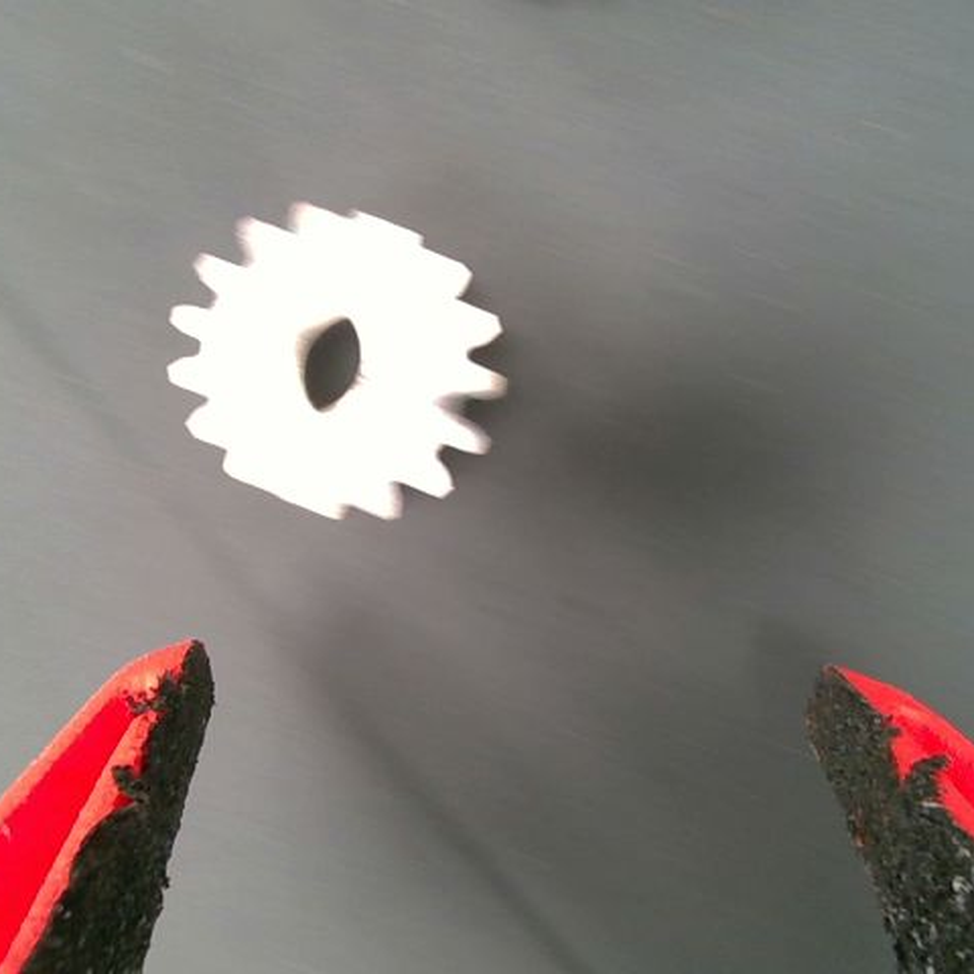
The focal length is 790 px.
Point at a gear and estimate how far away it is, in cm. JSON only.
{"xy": [356, 268], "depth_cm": 11.2}
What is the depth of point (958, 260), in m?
0.115
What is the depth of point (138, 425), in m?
0.139
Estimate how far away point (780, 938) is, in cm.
12.8
